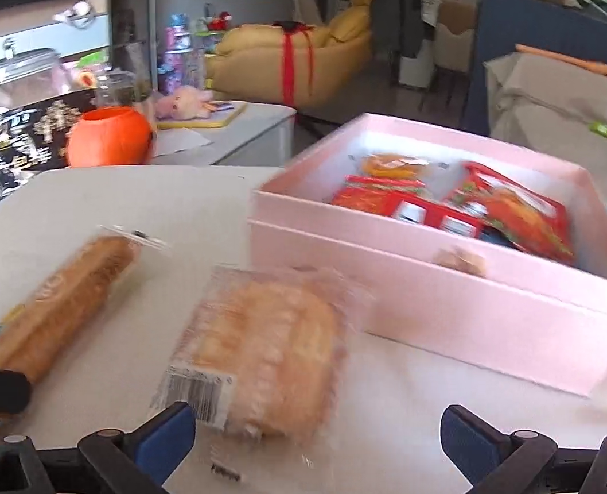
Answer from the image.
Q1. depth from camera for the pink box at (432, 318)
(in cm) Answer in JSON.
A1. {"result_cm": 19.7}

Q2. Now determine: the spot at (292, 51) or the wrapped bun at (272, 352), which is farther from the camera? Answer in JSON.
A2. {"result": "spot at (292, 51)"}

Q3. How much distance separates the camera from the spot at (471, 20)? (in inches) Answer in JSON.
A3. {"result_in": 93.3}

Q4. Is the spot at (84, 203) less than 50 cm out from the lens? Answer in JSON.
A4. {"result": true}

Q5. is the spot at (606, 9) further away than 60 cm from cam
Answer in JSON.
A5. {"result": true}

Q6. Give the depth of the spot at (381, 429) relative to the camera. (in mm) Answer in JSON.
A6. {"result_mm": 168}

